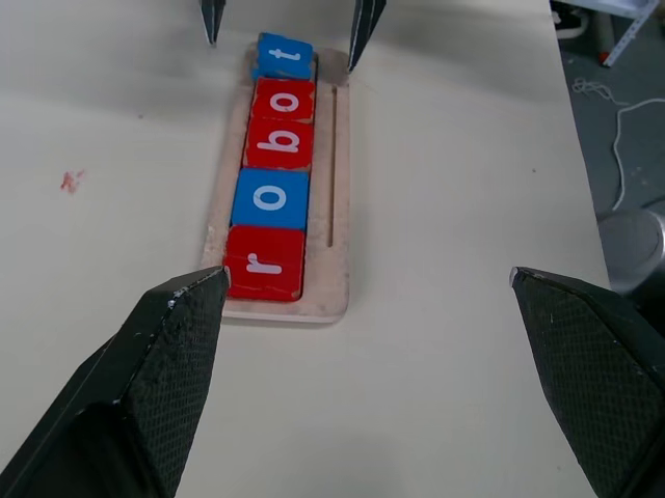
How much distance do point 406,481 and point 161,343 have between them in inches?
4.13

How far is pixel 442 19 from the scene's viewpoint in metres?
0.270

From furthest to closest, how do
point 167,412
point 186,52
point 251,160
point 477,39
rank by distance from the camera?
point 477,39, point 186,52, point 251,160, point 167,412

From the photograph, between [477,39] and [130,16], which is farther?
[477,39]

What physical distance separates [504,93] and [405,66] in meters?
0.061

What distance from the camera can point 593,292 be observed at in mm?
76

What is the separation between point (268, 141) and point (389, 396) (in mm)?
122

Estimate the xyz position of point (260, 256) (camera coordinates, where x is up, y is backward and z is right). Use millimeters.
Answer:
(-2, -162, -28)

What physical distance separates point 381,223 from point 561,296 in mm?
108

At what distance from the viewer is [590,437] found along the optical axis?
0.236ft

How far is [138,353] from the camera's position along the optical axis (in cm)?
6.2

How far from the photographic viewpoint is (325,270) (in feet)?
0.542

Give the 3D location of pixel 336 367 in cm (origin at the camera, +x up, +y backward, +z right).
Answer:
(-4.3, -15.0, 0.1)

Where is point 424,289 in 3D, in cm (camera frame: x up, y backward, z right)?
(-1.6, -17.1, 3.8)

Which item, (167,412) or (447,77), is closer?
(167,412)

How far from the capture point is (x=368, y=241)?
179 mm

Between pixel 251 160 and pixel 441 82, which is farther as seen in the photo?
pixel 441 82

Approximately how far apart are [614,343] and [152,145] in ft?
0.599

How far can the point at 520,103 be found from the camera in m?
0.240

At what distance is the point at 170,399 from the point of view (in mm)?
68

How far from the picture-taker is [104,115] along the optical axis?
7.35 inches

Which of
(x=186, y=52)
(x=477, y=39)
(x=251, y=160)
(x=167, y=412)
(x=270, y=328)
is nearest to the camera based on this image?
(x=167, y=412)

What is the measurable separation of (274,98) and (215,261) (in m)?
0.094
